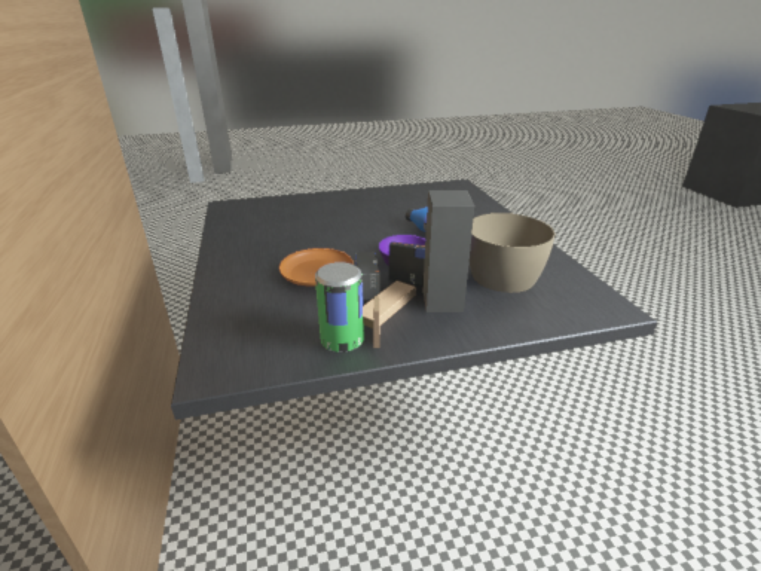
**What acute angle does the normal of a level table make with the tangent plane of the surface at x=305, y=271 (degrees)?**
90°

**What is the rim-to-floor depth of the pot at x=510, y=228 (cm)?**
9.6 cm

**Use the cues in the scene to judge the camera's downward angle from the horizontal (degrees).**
31°

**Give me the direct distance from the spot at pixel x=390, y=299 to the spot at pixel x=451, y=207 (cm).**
19.3 cm

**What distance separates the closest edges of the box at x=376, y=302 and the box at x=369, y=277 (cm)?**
9.8 cm

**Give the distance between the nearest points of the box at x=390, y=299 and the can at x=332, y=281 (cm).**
1.9 cm

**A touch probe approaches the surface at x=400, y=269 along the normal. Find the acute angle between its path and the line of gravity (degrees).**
90°

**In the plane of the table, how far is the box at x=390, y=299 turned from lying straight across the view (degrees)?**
56°

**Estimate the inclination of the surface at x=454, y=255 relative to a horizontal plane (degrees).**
90°

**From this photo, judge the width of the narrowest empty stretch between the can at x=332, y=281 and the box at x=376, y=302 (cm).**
1.6 cm

